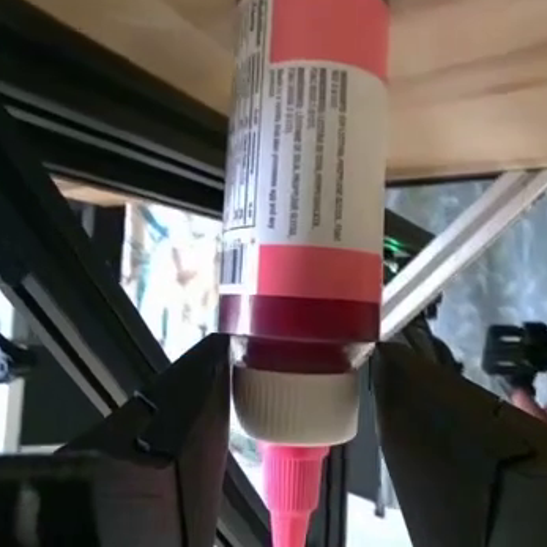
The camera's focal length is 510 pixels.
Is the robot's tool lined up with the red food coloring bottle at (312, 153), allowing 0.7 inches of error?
no

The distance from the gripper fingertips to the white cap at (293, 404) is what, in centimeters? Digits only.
1.3

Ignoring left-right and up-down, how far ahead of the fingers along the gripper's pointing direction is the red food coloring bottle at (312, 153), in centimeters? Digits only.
0.7

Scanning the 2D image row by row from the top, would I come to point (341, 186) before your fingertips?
yes

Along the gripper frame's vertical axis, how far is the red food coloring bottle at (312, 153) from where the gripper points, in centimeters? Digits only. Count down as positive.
-4.2

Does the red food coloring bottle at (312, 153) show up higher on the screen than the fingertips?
yes

